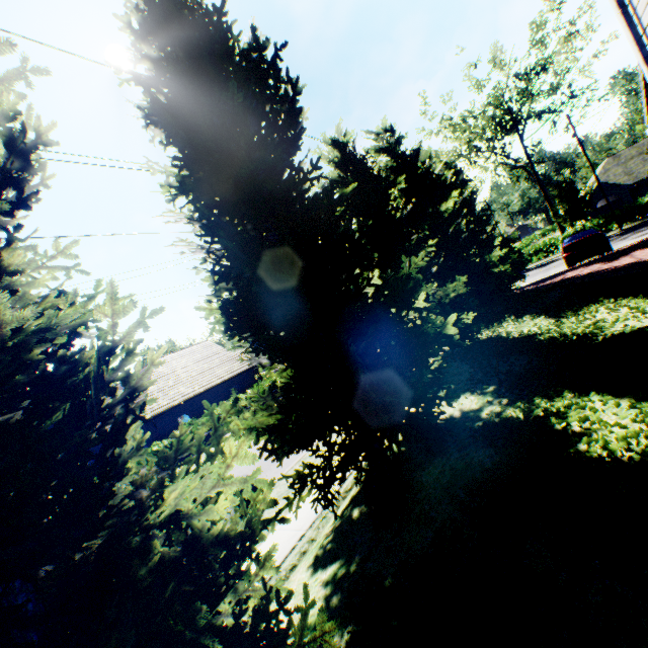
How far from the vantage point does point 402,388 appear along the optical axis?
19.4 ft

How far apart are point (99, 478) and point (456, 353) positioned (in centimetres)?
1087

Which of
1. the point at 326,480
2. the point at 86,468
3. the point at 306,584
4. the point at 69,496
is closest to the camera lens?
the point at 86,468

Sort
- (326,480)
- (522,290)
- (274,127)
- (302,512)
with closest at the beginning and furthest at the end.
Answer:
(326,480), (274,127), (302,512), (522,290)

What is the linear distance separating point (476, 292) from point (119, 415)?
48.2 feet

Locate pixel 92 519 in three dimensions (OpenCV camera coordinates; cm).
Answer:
(-210, 178, 294)

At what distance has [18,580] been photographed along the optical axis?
2.94 m

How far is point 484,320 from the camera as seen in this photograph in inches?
532

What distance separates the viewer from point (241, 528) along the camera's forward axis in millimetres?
3676

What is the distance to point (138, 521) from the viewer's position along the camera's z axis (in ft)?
10.1

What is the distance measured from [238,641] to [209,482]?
139 cm

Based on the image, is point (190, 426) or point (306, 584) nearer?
point (306, 584)

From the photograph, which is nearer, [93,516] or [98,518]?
[93,516]

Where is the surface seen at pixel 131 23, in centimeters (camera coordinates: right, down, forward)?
(-362, -563, 607)

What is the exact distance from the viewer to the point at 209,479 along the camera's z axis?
315cm

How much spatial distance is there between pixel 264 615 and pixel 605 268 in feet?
45.1

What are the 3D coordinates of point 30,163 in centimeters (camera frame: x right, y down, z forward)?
(-332, -182, 367)

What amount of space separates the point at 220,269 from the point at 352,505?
5.61 meters

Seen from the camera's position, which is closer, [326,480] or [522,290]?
[326,480]

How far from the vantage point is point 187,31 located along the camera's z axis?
242 inches

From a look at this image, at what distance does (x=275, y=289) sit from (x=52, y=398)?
152 inches

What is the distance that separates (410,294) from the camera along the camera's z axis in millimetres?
5391

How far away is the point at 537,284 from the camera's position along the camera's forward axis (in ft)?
50.3
